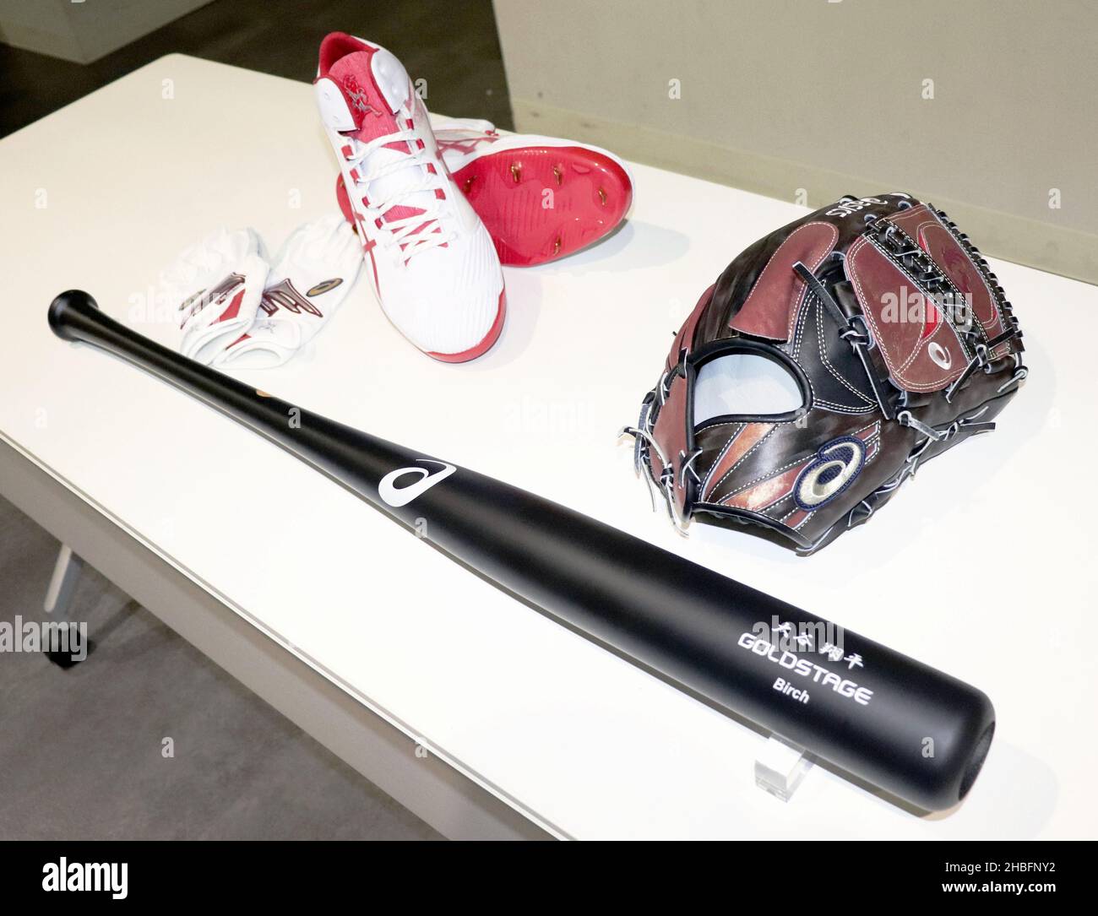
Q: For the black baseball bat near (629, 593), is its width over 0.1m?
A: No.
Q: For the baseball glove near (828, 371), is its width over 0.31m?
A: No.
Q: Which lies at a shorter distance from the camera: the white batting glove near (299, 294) or the black baseball bat near (629, 593)? Answer in a sentence.
A: Of the black baseball bat near (629, 593) and the white batting glove near (299, 294), the one nearer the lens is the black baseball bat.
Q: Held next to each other, which is bigger, the baseball glove near (828, 371) or the black baseball bat near (629, 593)? Answer in a sentence.
A: Going by longest dimension, the larger of the baseball glove near (828, 371) and the black baseball bat near (629, 593) is the black baseball bat.
Q: How long does the white baseball cleat near (410, 206) measure from end to end? Answer in a sentence.
A: The longest side of the white baseball cleat near (410, 206) is approximately 0.31m.
Q: Is the white baseball cleat near (410, 206) or the baseball glove near (828, 371) the nearer one? Answer in a sentence.
A: Weighing the white baseball cleat near (410, 206) against the baseball glove near (828, 371) for camera distance, the nearer is the baseball glove.
